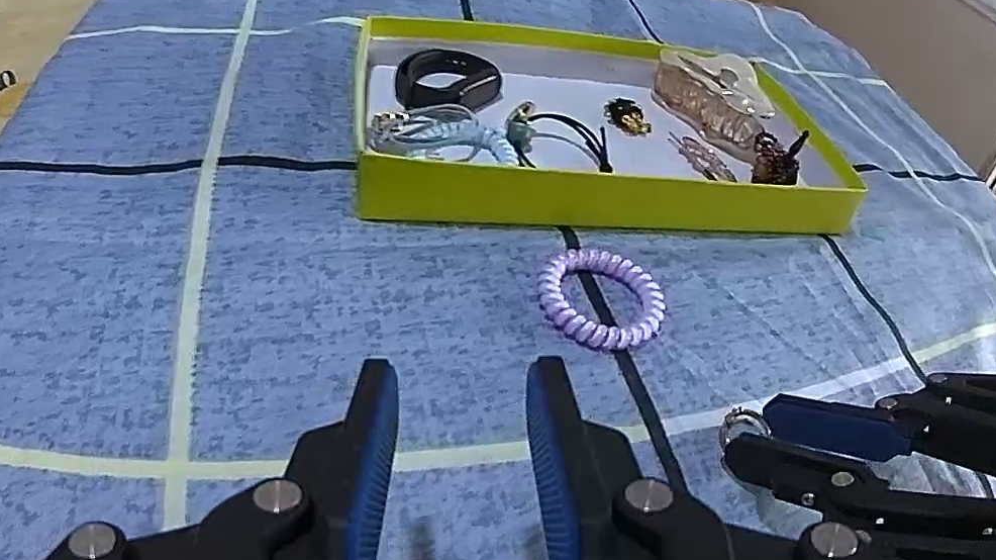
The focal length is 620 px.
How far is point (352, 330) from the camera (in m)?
0.22
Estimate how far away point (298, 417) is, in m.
0.19
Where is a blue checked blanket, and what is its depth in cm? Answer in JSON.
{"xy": [156, 285], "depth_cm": 22.3}
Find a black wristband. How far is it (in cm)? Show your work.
Location: (476, 84)
Endpoints: (394, 78), (501, 80)
Apparent size = √((501 - 394)² + (80 - 78)²) = 107 px
Actual size ≈ 6.1 cm
Distance = focal length × actual size / apparent size = 620 × 6.1 / 107 = 35.3 cm
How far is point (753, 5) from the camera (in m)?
0.59
